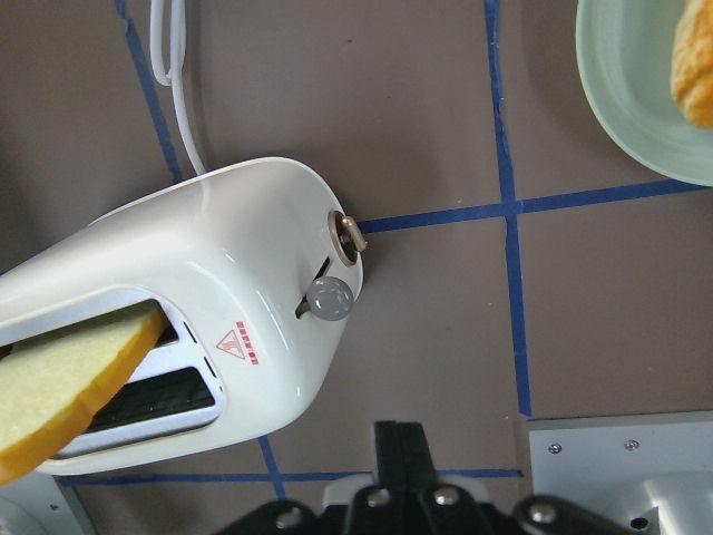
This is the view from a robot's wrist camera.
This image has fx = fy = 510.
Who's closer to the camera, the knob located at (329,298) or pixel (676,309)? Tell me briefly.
Closer: the knob located at (329,298)

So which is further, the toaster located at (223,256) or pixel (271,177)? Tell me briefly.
My answer is pixel (271,177).

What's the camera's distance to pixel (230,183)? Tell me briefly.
I'd say 32.7 cm.

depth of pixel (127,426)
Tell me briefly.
29.4 cm, roughly.

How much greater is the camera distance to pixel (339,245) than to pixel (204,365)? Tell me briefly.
It's 6.8 cm farther away.

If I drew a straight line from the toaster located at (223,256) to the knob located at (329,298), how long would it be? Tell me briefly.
Roughly 5.6 cm.

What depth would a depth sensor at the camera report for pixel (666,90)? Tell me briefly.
Its depth is about 31.3 cm.

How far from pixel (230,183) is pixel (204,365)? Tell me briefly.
Close to 12.0 cm.

